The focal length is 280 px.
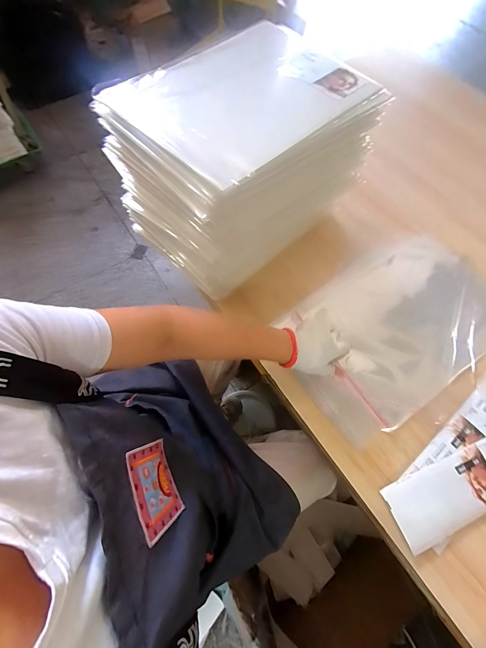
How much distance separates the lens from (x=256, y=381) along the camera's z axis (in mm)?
1340

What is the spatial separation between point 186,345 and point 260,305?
0.25m

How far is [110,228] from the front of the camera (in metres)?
1.62

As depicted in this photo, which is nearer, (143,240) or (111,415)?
(111,415)

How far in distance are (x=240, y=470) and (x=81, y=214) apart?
5.585ft

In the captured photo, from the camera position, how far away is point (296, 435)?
67.1 centimetres

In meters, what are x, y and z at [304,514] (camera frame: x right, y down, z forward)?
(0.218, 0.679, 1.008)

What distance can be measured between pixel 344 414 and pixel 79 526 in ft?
1.40

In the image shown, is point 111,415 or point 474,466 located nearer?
point 111,415

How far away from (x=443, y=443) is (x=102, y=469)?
21.07 inches

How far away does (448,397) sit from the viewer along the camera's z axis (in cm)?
52.8

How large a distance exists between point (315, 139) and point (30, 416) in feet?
1.53

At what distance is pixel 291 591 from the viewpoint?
944 millimetres

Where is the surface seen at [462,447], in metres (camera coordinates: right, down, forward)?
(0.372, 0.209, 0.479)

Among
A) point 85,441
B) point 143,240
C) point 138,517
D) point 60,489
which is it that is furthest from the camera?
point 143,240

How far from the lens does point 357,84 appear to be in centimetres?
45.7

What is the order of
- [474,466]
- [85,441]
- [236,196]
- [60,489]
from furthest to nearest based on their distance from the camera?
[474,466] → [236,196] → [85,441] → [60,489]

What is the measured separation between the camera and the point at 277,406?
132.8cm

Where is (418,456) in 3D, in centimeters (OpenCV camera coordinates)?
(30.1, 22.7, 48.5)

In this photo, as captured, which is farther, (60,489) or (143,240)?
(143,240)

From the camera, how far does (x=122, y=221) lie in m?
1.62

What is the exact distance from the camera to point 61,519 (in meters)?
0.19

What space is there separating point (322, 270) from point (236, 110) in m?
0.37
